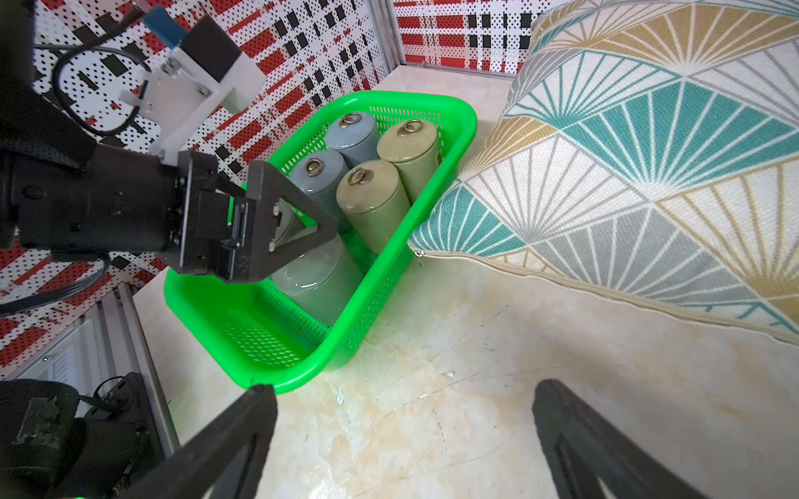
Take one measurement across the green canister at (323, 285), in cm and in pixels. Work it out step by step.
Real size ≈ 7.2 cm
Edges: (295, 303), (356, 266)
Size in the image = √((356 − 295)² + (303 − 266)²) = 71 px
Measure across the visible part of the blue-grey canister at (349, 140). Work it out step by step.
Real size ≈ 7.5 cm
Edges: (328, 148), (377, 131)
Size in the image = √((377 − 328)² + (148 − 131)²) = 52 px
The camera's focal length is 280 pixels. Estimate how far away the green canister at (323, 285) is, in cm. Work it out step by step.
Distance from the camera = focal length × real size ÷ size in the image = 280 × 7.2 ÷ 71 = 28.4 cm
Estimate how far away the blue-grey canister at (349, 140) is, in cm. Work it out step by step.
Distance from the camera = focal length × real size ÷ size in the image = 280 × 7.5 ÷ 52 = 40.4 cm
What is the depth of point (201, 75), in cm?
17.5
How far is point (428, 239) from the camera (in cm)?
24.9
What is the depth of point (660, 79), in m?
0.185
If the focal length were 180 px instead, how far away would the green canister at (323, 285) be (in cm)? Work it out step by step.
Distance from the camera = focal length × real size ÷ size in the image = 180 × 7.2 ÷ 71 = 18.3 cm
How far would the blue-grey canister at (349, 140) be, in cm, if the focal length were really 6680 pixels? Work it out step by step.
Distance from the camera = focal length × real size ÷ size in the image = 6680 × 7.5 ÷ 52 = 963.5 cm
